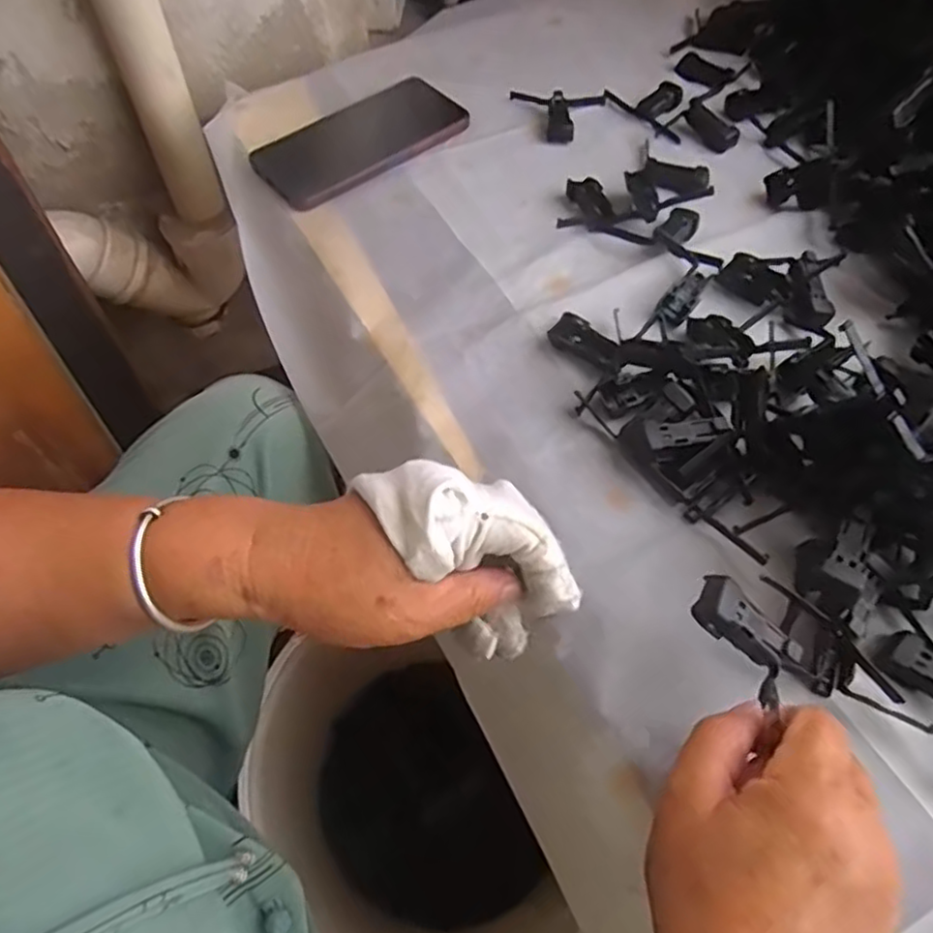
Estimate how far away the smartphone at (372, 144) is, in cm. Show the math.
Opposite edges: (268, 185), (452, 99)
Real span parallel to the image plane: about 16.1 cm
Apparent span = sqrt((452 - 268)^2 + (185 - 99)^2) = 203 px
Focal length: about 680 px
Depth = focal length * real span / apparent span = 680 * 16.1 / 203 = 53.9 cm
